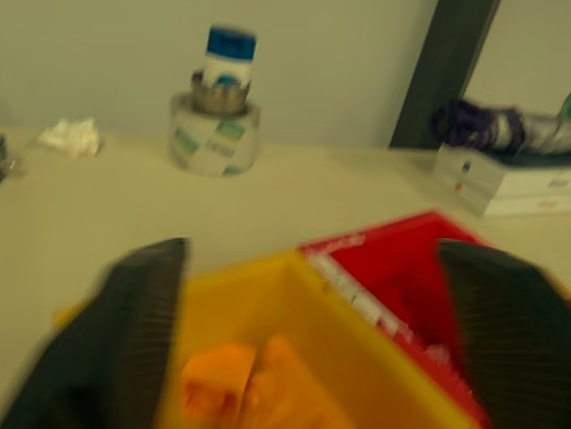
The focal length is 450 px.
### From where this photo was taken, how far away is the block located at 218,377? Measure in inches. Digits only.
8.4

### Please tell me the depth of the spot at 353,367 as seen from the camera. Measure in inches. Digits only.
8.1

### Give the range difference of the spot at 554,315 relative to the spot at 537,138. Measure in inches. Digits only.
-17.1

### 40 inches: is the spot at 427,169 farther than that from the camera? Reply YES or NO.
NO

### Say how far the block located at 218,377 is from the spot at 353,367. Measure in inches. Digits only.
2.5

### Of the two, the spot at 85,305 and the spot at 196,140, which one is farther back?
spot at 196,140

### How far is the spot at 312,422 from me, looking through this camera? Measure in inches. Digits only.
8.1

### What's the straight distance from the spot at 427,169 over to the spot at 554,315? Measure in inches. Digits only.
20.6

